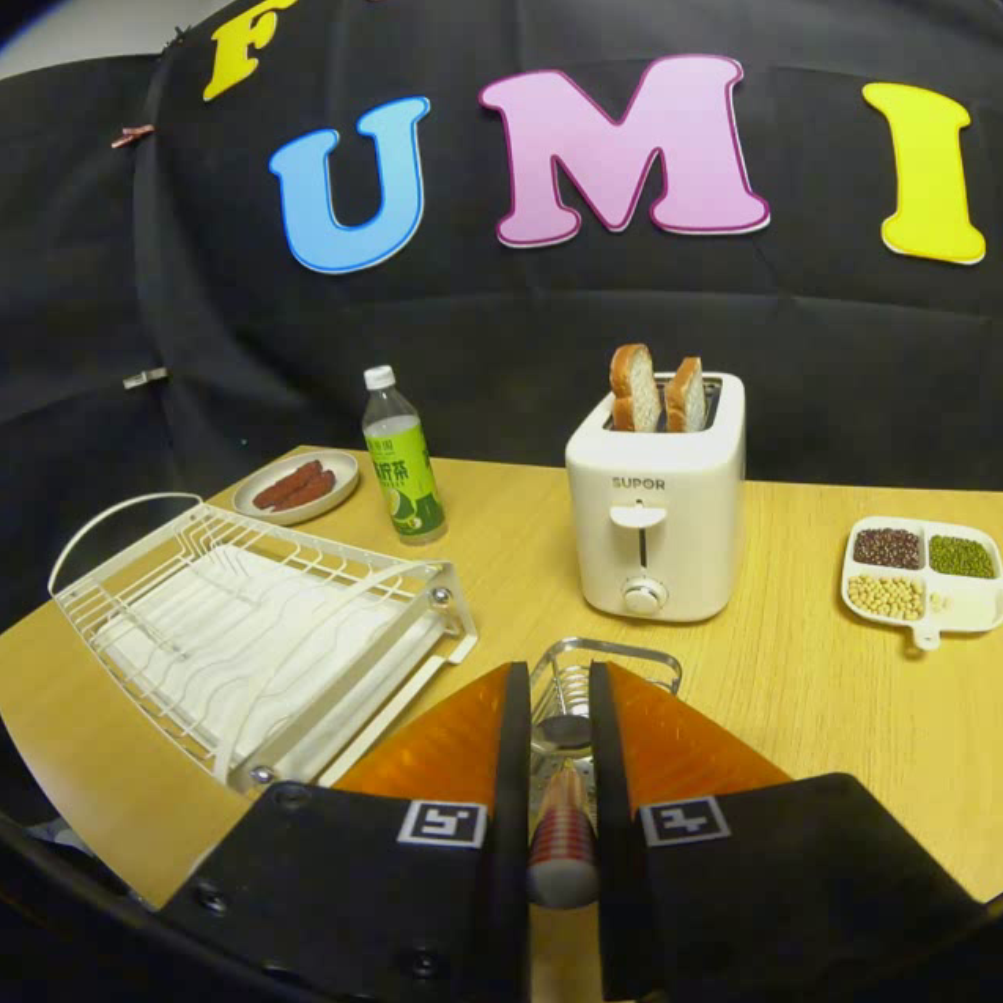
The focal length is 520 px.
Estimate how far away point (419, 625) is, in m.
0.380
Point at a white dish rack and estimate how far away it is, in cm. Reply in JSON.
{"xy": [268, 632], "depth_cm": 39.5}
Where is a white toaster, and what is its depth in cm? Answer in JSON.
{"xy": [652, 479], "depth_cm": 31.9}
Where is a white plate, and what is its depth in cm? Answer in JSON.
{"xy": [337, 463], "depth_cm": 73.2}
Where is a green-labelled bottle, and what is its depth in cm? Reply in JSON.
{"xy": [394, 432], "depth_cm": 47.6}
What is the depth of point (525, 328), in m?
0.660
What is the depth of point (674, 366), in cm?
62.7
